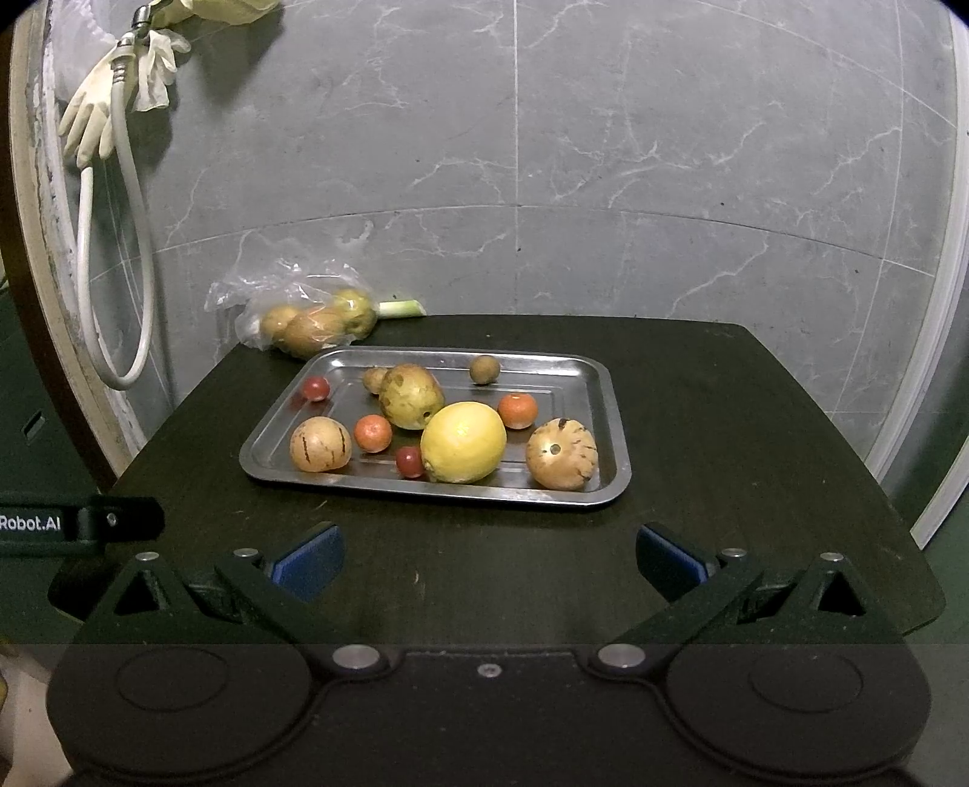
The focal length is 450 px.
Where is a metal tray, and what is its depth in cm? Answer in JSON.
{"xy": [570, 386], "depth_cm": 44.3}
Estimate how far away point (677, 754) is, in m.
0.04
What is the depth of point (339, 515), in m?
0.31
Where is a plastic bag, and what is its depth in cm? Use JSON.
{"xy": [304, 304], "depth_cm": 49.4}
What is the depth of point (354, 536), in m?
0.30
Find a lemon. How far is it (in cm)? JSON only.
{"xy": [462, 444], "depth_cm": 30.7}
